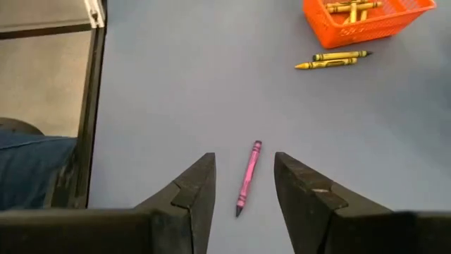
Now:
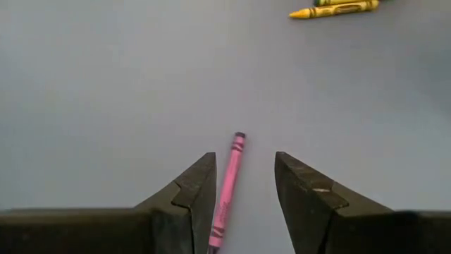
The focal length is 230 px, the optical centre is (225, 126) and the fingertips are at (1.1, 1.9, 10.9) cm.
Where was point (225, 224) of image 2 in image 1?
[247, 194]
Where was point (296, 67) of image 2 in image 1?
[298, 101]
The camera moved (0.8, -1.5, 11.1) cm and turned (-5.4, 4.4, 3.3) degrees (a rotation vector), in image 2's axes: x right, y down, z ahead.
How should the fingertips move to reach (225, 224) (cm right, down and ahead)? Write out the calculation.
Same point in image 1: (247, 194)
Lens distortion: small
Corrected for the turn = (247, 194) rotated by (5.4, -4.4, -3.3) degrees = (232, 170)
Shift in y = 170 − 224 = -54 px
Pixels from centre = 170 − 126 = 44 px
Depth = (focal length × move down − pixels from centre × move ahead) / shift = (230 × (-1.5) − 44 × 11.1) / (-54) = (-345 − 488.4) / (-54) = -833.4 / (-54) = 15.4 cm
Right of the camera = (x − centre x) × depth / focal length = (225 − 225) × 15.4 / 230 = 0.0 cm
Down from the camera = (y − centre y) × depth / focal length = (224 − 126) × 15.4 / 230 = 6.6 cm
From the fingertips = (right, down, depth) − fingertips = (0.0, 6.6, 15.4) − (1.1, 1.9, 10.9) = (-1.1, 4.7, 4.5) cm
If I closed now, would that point be between the fingertips? no
